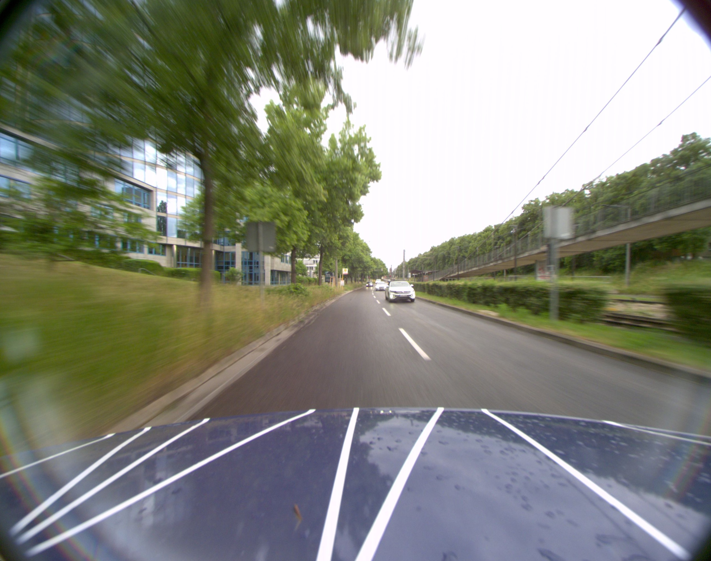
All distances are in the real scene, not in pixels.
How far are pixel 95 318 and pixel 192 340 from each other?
1529 mm

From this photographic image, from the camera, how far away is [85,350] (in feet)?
8.92

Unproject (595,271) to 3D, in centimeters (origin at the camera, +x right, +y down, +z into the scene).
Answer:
(3739, -192, 3903)

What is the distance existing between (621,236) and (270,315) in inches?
725

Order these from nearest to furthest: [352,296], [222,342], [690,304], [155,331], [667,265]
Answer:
1. [155,331]
2. [222,342]
3. [690,304]
4. [352,296]
5. [667,265]

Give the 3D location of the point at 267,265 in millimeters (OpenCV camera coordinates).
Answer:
(-16267, -3137, 45168)

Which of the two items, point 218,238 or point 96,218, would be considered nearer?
point 96,218

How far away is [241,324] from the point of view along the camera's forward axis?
18.2 feet

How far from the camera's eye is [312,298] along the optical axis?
13.5m

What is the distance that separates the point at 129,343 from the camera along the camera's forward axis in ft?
10.5

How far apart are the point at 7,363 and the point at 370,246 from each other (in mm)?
55643

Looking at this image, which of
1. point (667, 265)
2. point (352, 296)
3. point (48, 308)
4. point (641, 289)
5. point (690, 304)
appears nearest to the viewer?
point (48, 308)

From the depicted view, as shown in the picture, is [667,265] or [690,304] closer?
[690,304]

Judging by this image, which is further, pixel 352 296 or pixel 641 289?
pixel 641 289

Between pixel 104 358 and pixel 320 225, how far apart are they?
420 inches

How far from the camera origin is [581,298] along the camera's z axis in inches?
291

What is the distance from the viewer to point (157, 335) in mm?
3631

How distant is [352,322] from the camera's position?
9.42 meters

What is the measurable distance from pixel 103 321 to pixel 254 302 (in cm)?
620

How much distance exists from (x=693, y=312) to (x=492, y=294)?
748 cm

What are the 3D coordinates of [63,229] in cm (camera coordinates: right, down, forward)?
(-1236, -226, 1051)

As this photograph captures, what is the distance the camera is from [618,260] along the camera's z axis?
1344 inches

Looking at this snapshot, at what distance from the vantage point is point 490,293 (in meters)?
12.6
